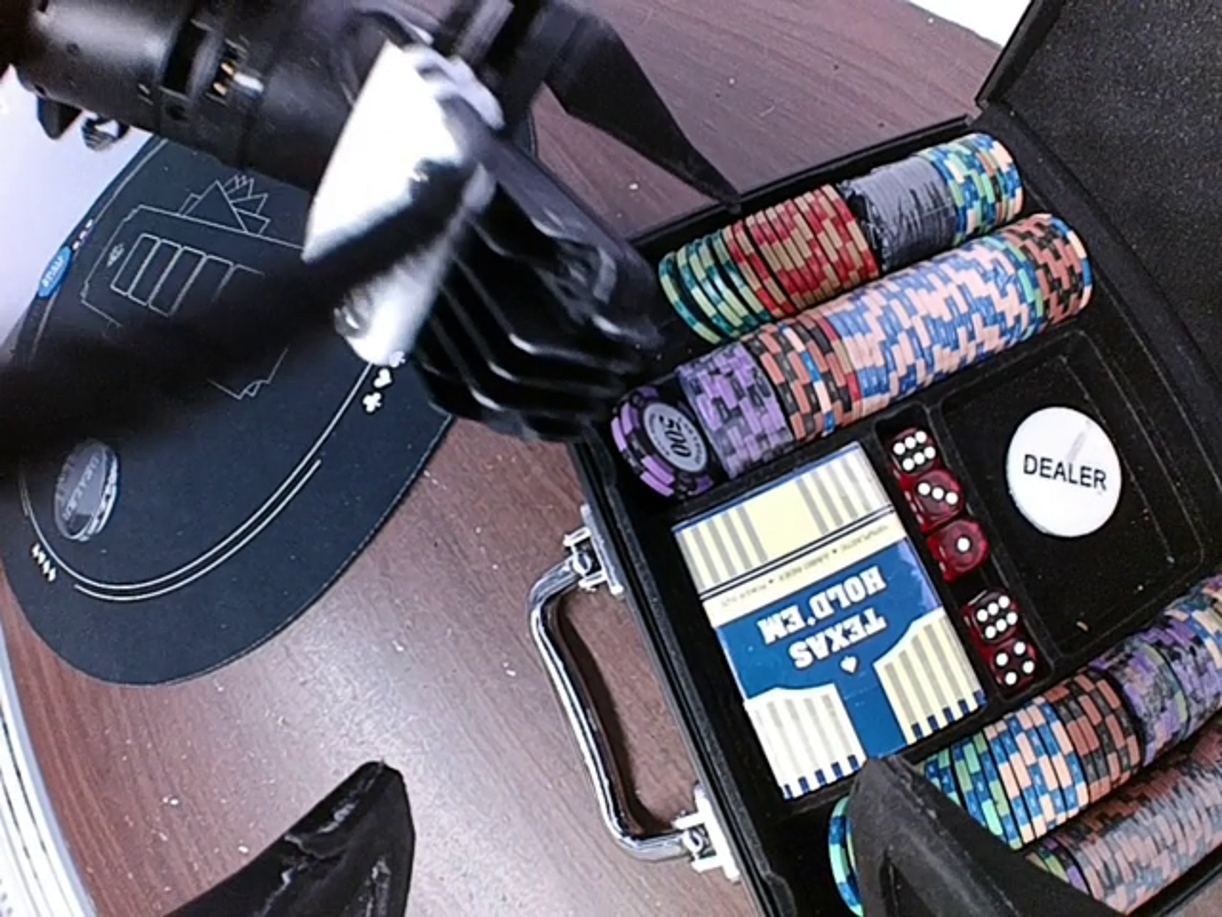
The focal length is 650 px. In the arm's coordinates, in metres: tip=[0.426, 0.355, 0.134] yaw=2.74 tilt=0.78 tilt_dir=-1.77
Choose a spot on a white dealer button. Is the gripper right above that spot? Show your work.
White dealer button: pixel (1062, 463)
Spot straight below the gripper: (688, 747)
Offset right in the image ≈ 0.136 m
Offset up in the image ≈ 0.079 m
Image right, in the arm's axes = (cos(yaw), sin(yaw)) = (cos(2.74), sin(2.74)) = (-0.920, 0.391)
Image up, in the arm's axes = (-sin(yaw), cos(yaw)) = (-0.391, -0.920)
Move = offset right * image right + offset up * image up = 0.136 * (-0.920, 0.391) + 0.079 * (-0.391, -0.920) = (-0.156, -0.020) m
New position = tip + move = (0.426, 0.355) + (-0.156, -0.020) = (0.270, 0.335) m
Distance to move = sqrt((-0.156)^2 + (-0.020)^2) = 0.157 m
Lined up (within 0.02 m)? 0.157 >= 0.02, so no
